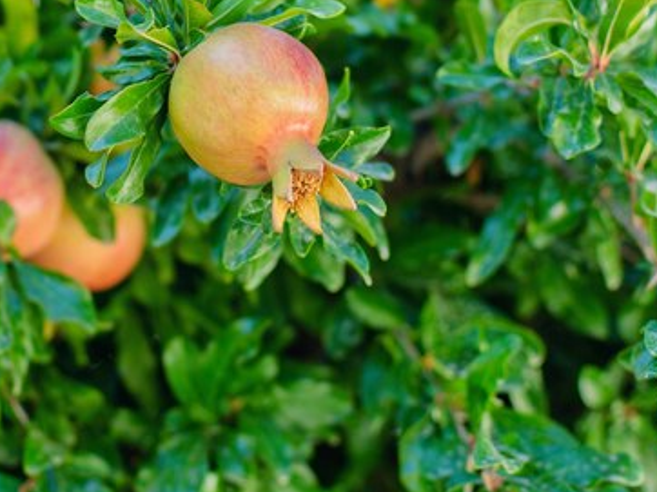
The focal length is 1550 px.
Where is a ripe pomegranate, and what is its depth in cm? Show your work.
Position in the image: (258, 118)
Edges: (205, 39), (322, 229)
Span in pixels = sqrt((322 - 205)^2 + (229 - 39)^2) = 223 px
Actual span: about 8.8 cm
Distance = focal length * actual span / span in pixels = 1550 * 8.8 / 223 = 61.2 cm
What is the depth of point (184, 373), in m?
0.816
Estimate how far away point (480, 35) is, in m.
0.770
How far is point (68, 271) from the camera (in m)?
0.786
